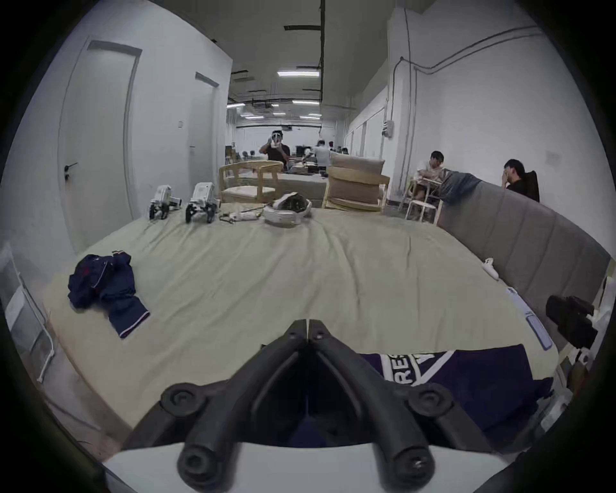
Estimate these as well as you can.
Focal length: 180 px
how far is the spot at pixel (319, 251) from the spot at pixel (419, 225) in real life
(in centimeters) Best guess: 79.6 cm.
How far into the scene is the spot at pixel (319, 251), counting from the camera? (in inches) It's about 23.5 in away.
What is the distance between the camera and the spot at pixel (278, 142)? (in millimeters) 2937 mm, roughly.
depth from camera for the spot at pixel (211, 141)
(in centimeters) Roughly 275.7 cm.
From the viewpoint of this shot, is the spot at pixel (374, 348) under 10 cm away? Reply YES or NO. NO
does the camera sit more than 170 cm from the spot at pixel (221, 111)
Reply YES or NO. YES
